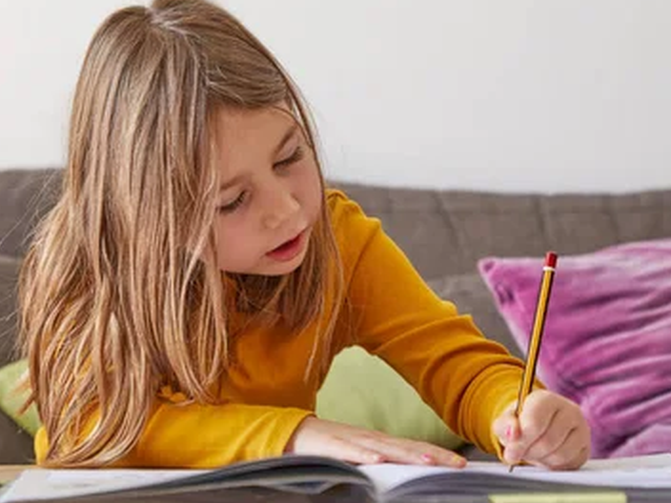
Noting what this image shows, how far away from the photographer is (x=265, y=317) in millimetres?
1413

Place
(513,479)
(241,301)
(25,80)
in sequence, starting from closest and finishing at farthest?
(513,479) < (241,301) < (25,80)

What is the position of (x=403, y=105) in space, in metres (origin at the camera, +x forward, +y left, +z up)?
(2.36, -0.12, 0.25)

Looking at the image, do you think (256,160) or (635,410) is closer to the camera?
(256,160)

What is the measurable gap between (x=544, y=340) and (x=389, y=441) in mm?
822

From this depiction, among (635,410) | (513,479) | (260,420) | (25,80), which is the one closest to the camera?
(513,479)

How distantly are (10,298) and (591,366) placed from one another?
83 centimetres

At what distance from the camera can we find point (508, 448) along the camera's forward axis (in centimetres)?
110

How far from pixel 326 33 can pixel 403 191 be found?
347mm

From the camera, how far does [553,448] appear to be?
110cm

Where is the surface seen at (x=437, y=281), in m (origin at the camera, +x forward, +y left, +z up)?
(2.06, -0.15, -0.04)

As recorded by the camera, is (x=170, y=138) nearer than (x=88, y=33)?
Yes

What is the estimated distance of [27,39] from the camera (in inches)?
91.9

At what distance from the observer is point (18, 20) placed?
2.34m

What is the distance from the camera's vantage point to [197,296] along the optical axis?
1.35 metres

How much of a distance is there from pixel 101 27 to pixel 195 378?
36 cm

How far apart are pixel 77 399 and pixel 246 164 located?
0.27 m

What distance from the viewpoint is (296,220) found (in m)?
1.22

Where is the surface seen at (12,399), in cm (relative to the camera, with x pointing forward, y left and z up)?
(185, 44, -20)

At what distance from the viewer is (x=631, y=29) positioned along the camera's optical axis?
93.8 inches

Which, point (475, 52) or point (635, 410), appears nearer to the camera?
point (635, 410)

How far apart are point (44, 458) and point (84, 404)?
2.6 inches

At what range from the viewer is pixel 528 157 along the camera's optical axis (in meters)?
2.37
